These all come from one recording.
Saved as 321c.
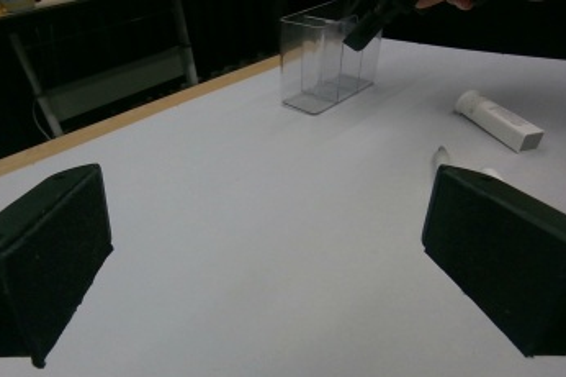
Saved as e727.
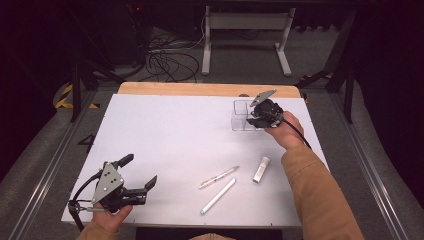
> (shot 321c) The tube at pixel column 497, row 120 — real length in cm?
9.0 cm.
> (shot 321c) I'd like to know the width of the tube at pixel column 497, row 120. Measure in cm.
2.8 cm.
